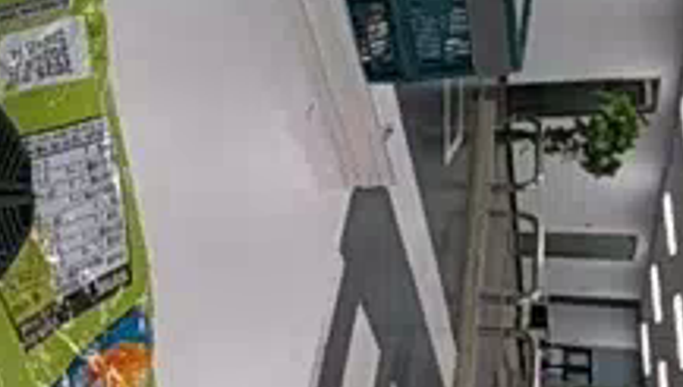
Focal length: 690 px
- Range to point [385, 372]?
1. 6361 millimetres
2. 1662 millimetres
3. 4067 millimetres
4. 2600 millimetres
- 3
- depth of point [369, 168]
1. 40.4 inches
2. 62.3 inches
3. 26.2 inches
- 3
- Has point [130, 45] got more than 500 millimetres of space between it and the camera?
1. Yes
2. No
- 2
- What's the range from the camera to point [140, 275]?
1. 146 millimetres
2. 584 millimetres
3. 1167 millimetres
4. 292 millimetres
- 4
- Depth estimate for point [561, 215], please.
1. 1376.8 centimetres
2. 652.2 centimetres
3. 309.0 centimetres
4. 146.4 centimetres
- 1
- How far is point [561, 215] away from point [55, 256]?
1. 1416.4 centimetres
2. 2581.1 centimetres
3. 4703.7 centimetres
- 1
